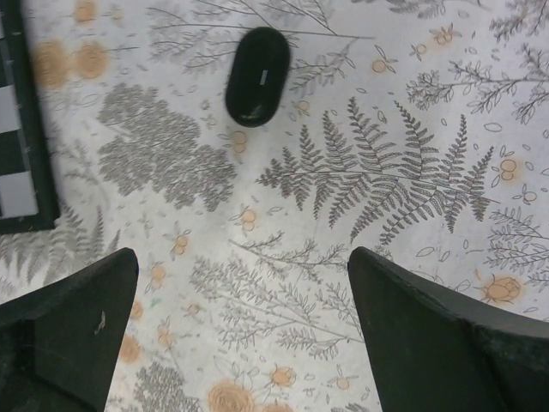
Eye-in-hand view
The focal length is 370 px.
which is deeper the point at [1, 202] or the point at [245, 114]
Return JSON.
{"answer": "point at [1, 202]"}
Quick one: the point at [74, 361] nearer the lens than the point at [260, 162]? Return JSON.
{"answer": true}
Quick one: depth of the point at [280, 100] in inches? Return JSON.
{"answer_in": 10.7}
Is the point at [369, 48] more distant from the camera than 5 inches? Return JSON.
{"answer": true}
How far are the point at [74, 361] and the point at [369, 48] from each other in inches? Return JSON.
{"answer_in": 9.8}
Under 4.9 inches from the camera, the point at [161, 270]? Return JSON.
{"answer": false}
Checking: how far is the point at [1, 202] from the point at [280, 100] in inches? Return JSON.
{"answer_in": 10.0}
